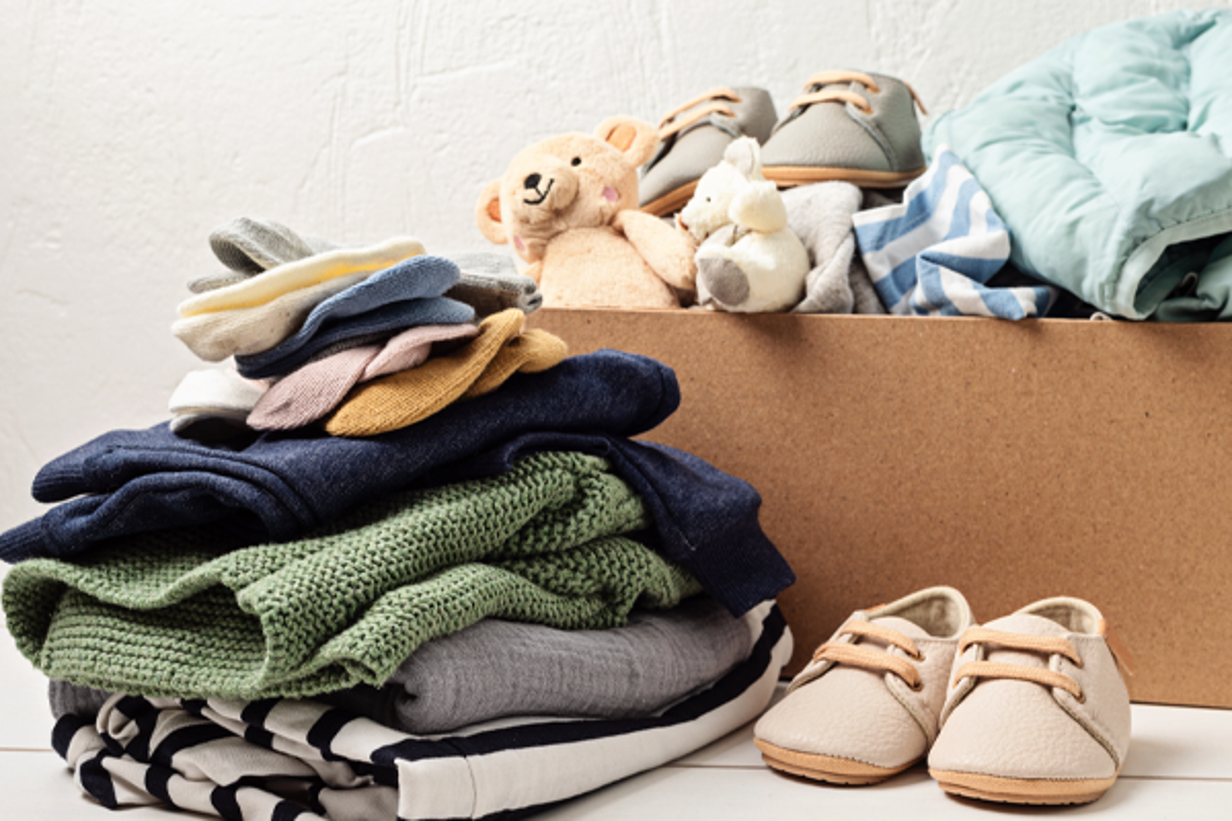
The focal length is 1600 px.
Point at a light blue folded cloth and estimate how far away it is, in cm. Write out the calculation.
Location: (368, 313)
Edges: (239, 368), (460, 274)
Apparent size = sqrt((460 - 239)^2 + (368 - 274)^2) = 240 px
Actual size: about 8.6 cm
Depth = focal length * actual size / apparent size = 1600 * 8.6 / 240 = 57.3 cm
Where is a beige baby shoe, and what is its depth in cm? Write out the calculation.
Location: (869, 692)
Edges: (783, 770), (966, 600)
Apparent size = sqrt((966 - 783)^2 + (770 - 600)^2) = 250 px
Actual size: about 9.3 cm
Depth = focal length * actual size / apparent size = 1600 * 9.3 / 250 = 59.5 cm
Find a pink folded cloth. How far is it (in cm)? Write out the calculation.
Location: (345, 376)
Edges: (249, 421), (473, 325)
Apparent size = sqrt((473 - 249)^2 + (421 - 325)^2) = 244 px
Actual size: about 8.5 cm
Depth = focal length * actual size / apparent size = 1600 * 8.5 / 244 = 55.7 cm
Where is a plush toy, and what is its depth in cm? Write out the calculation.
Location: (590, 222)
Edges: (514, 159), (690, 298)
Apparent size = sqrt((690 - 514)^2 + (298 - 159)^2) = 224 px
Actual size: about 10.7 cm
Depth = focal length * actual size / apparent size = 1600 * 10.7 / 224 = 76.4 cm
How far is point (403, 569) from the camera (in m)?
0.52
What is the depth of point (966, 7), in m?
0.92
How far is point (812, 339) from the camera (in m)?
0.72
